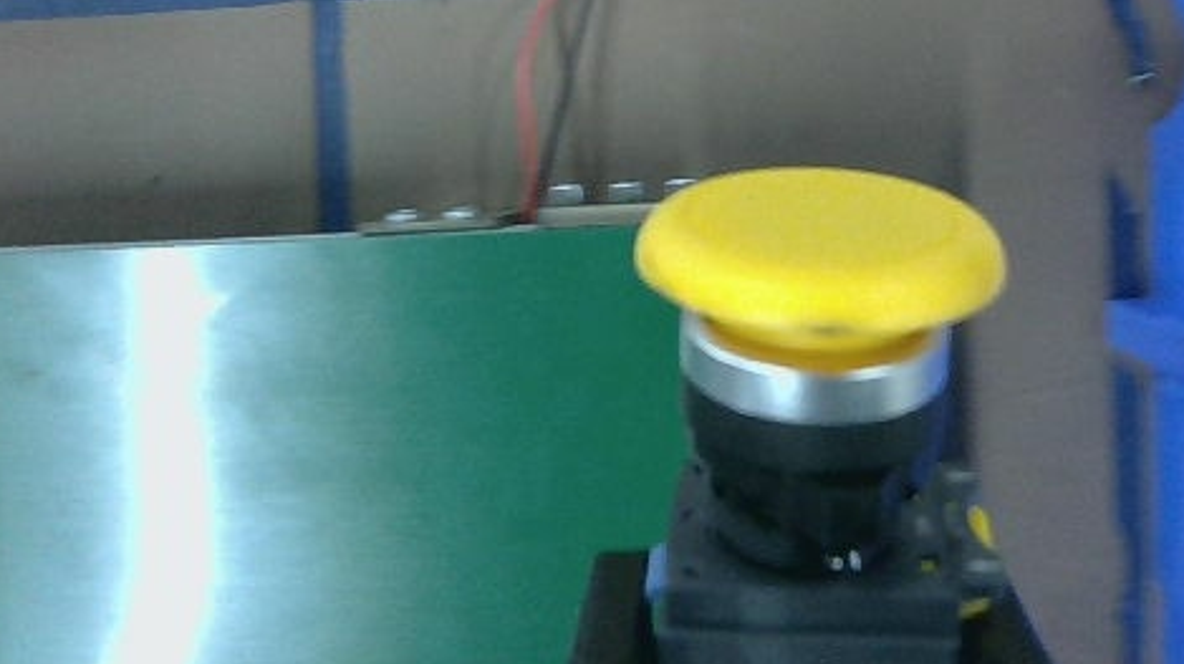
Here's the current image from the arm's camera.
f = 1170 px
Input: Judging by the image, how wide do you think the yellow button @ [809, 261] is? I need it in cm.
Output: I'd say 4.1 cm.
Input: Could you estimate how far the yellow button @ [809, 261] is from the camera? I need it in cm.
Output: 12.7 cm or so.
